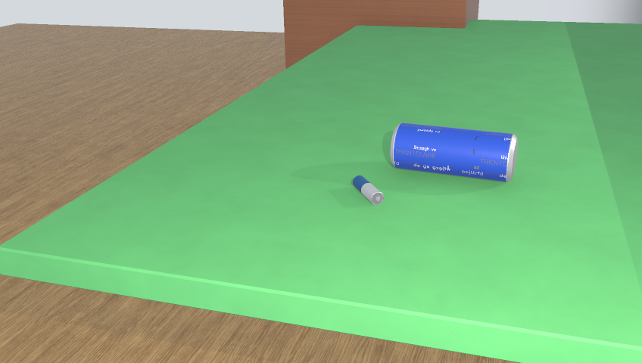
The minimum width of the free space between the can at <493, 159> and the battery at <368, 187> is 0.050 m.
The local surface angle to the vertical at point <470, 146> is 37°.
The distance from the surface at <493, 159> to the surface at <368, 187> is 0.139 m.
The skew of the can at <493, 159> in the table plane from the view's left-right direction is 22°.
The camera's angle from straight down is 68°.
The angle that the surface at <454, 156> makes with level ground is 83°.
